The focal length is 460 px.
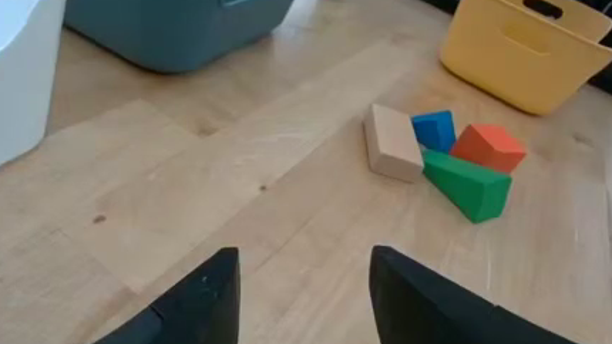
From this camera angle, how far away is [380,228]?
244 millimetres

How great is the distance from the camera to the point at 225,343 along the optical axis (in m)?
0.084

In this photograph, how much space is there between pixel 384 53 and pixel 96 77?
0.280 meters

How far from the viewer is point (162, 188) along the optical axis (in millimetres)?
208

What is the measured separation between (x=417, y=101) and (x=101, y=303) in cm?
30.5

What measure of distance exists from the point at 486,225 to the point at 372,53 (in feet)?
0.704

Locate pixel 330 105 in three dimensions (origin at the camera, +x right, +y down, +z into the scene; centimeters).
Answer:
(1.7, -4.6, 33.0)

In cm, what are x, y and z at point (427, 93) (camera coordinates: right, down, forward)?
(10.3, -6.7, 41.1)

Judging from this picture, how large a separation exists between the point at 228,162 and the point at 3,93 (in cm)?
10.9

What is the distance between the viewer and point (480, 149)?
12.18 inches

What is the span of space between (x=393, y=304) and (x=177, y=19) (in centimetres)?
21.5

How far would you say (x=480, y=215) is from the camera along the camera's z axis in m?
0.280

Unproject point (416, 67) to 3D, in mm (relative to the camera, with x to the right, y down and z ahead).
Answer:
(102, -98, 451)

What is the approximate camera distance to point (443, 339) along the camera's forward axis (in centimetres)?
7.2

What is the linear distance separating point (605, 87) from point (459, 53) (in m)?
0.290

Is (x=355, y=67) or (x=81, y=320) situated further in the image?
(x=355, y=67)

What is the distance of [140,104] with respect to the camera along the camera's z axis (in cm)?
25.0

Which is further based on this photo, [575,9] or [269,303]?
[575,9]

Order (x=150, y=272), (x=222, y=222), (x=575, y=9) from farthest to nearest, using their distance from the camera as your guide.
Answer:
(x=575, y=9) → (x=222, y=222) → (x=150, y=272)

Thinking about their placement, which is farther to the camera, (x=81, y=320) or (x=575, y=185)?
(x=575, y=185)

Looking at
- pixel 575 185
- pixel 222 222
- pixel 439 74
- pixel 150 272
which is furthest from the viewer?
pixel 439 74

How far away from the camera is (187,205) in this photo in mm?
205

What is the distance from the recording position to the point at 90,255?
16.6cm
